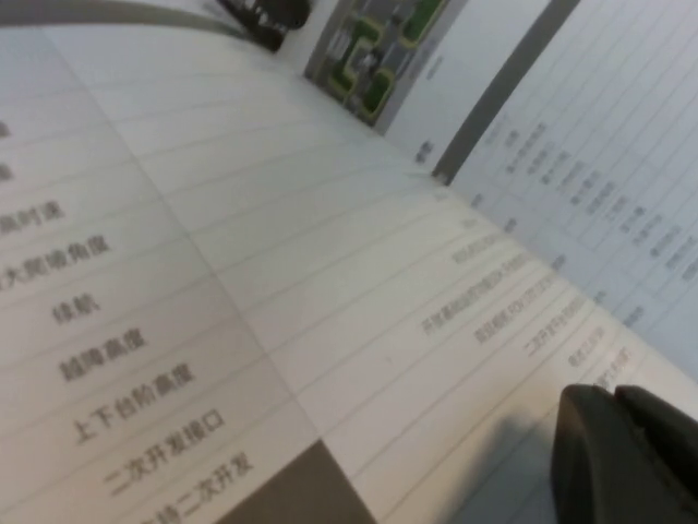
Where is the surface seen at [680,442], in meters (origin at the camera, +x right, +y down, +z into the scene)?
(0.045, 0.023, 0.090)

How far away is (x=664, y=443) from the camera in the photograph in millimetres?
91

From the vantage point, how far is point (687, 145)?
200 millimetres

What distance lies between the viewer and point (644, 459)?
85mm

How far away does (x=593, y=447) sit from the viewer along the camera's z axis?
8.9 centimetres

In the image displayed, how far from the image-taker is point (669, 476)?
0.267 feet

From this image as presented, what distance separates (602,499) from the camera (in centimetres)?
7.7

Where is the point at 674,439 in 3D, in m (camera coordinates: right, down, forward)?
(0.045, 0.023, 0.090)

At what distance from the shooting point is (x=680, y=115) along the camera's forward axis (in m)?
0.20

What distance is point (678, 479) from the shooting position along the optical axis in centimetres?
8.4

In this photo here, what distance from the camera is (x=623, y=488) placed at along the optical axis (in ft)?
0.26
